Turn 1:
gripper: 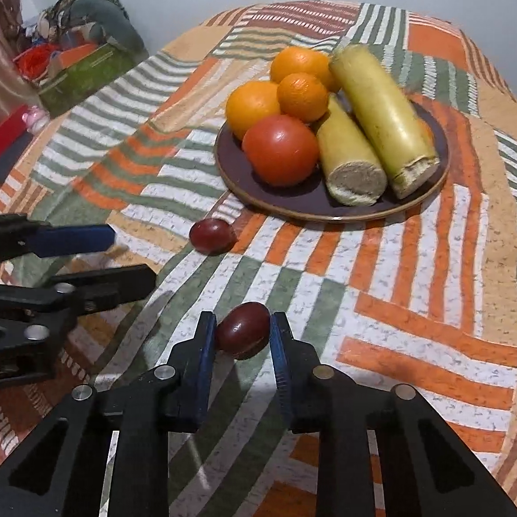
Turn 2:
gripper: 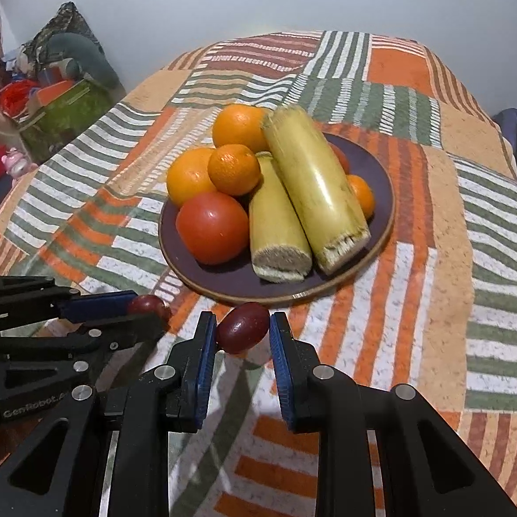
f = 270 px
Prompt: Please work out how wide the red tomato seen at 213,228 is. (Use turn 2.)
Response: Best guess: 1.8 inches.

